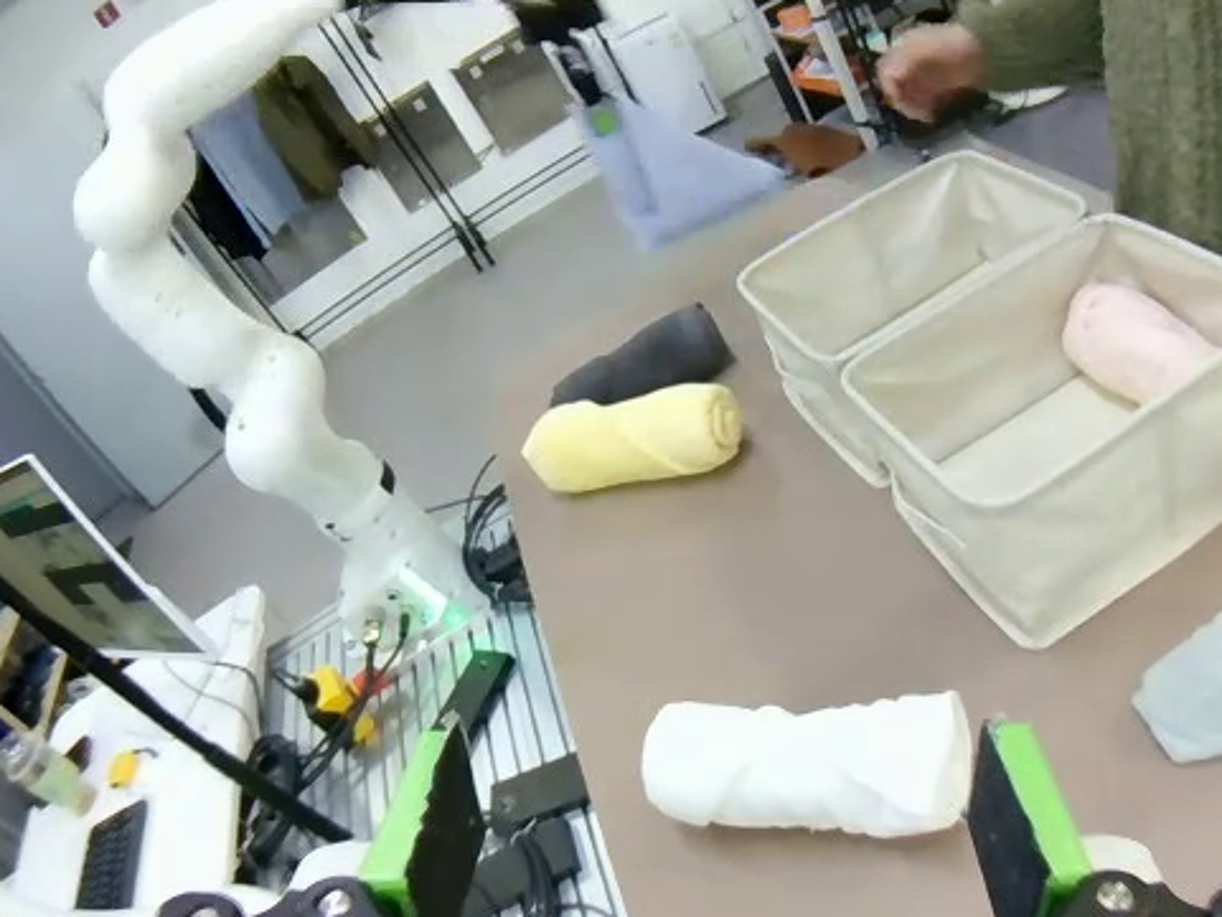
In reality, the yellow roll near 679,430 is 8cm wide.
